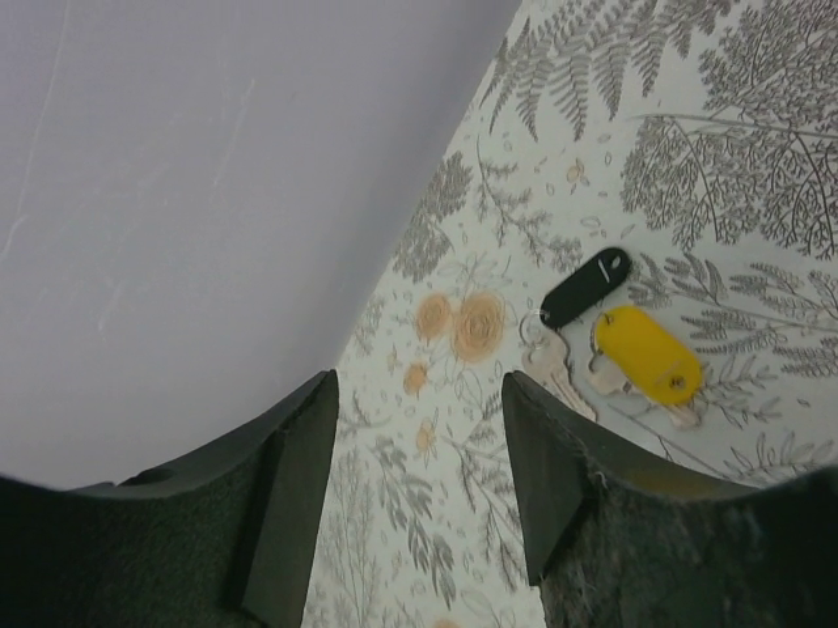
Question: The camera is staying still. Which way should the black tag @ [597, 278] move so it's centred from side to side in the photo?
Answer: Left

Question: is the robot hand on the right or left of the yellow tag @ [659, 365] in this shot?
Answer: Left

